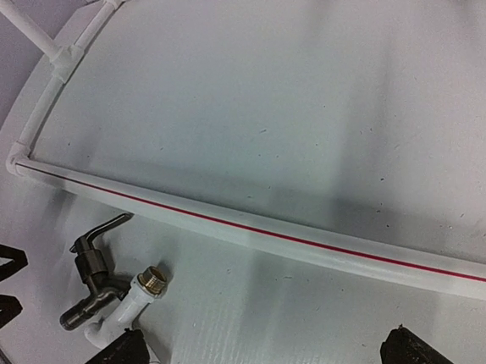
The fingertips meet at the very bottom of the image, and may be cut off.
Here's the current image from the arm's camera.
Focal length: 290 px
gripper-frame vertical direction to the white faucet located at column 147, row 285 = down
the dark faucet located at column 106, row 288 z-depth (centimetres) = 23.1
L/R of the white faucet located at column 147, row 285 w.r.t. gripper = left
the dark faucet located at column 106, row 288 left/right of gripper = left
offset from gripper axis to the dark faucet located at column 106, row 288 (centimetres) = left 14.6, then down 8.4
